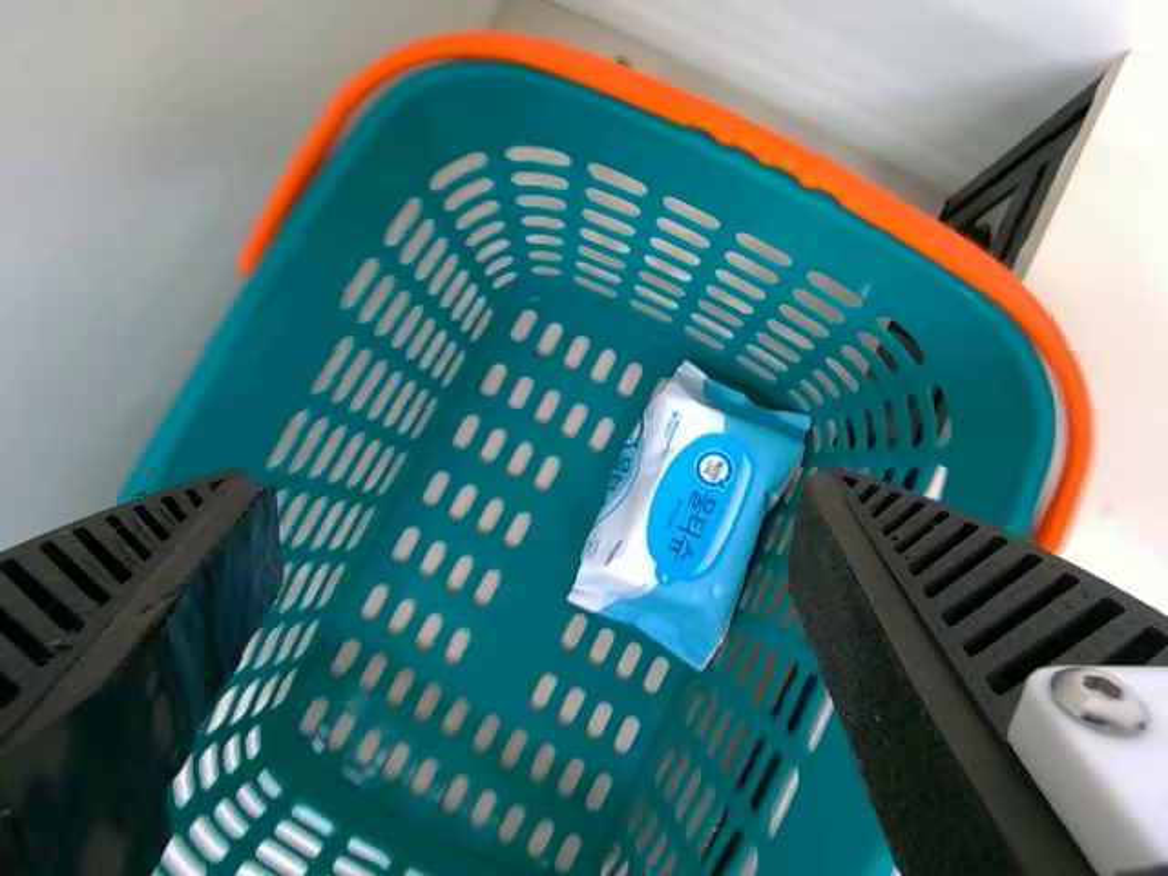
[request] Which is closer to where the photo was taken from, the basket at pixel (x=477, y=110) or the wet wipes pack at pixel (x=685, y=513)?
[reply] The basket.
[request] The wet wipes pack at pixel (x=685, y=513) and the basket at pixel (x=477, y=110): distance?
[reply] 213 millimetres.
[request] The wet wipes pack at pixel (x=685, y=513) width?
[reply] 84 millimetres.
